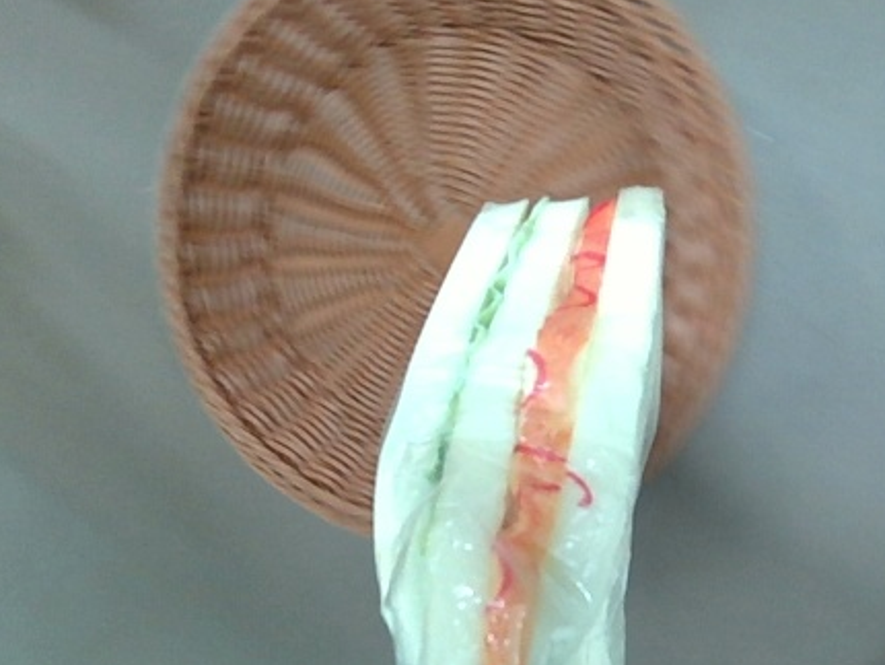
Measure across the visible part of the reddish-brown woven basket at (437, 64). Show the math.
Real size ≈ 28.6 cm
Edge pixels: (163, 271), (740, 145)
Size in the image = √((740 − 163)² + (271 − 145)²) = 591 px
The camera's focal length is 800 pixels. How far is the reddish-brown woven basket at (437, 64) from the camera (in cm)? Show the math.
Depth = focal length × real size ÷ size in the image = 800 × 28.6 ÷ 591 = 38.7 cm
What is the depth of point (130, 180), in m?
0.461
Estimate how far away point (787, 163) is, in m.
0.386
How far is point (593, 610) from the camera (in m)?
0.132
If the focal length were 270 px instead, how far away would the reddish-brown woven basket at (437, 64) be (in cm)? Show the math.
Depth = focal length × real size ÷ size in the image = 270 × 28.6 ÷ 591 = 13.1 cm
